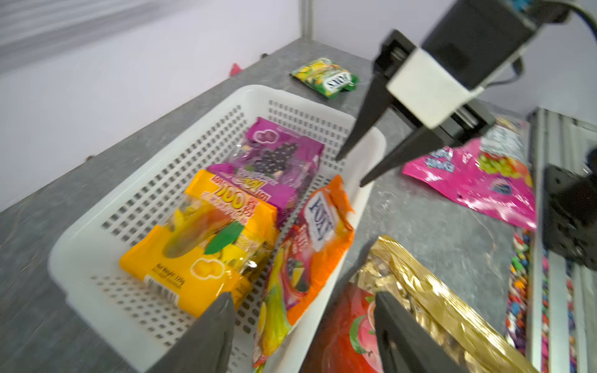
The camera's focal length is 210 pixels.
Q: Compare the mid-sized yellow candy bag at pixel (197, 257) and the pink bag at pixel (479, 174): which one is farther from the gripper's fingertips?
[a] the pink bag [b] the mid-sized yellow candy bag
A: [a] the pink bag
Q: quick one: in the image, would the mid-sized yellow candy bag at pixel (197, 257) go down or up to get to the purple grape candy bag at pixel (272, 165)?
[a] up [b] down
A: [a] up
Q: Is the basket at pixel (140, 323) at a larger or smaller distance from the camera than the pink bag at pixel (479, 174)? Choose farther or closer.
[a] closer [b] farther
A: [a] closer
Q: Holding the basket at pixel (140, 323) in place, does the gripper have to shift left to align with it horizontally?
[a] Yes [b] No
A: [a] Yes
